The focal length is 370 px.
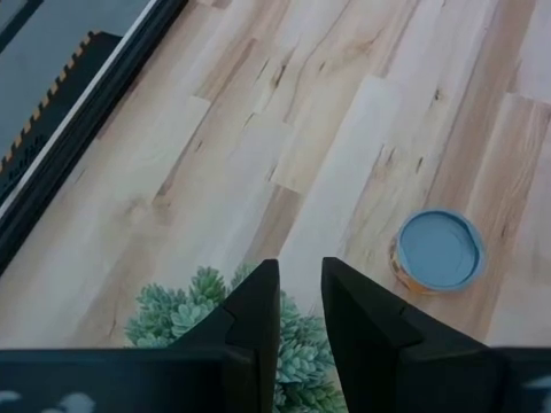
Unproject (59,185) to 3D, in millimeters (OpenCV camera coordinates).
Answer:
(-216, -21, 363)

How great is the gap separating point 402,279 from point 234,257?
0.468 feet

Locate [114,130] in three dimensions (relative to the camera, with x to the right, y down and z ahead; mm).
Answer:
(-169, -80, 384)

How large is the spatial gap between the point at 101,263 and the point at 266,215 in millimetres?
157

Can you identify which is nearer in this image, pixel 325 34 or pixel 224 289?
pixel 224 289

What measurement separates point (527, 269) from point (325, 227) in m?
0.168

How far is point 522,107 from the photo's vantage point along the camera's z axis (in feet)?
1.185

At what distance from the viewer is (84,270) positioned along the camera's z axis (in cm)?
33.3

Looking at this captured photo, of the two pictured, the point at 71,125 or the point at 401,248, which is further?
the point at 71,125

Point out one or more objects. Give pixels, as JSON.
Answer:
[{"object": "plant", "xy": [192, 316]}]

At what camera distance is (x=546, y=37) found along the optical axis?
38.7 centimetres

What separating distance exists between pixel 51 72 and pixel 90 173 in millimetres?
1518

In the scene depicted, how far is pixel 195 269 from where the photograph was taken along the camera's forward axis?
0.326 meters

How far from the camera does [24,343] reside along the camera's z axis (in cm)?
31.3

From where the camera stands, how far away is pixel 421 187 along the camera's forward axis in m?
0.340

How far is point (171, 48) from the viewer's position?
41.8 centimetres

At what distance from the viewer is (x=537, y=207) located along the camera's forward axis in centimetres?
32.6

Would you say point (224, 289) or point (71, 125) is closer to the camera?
point (224, 289)
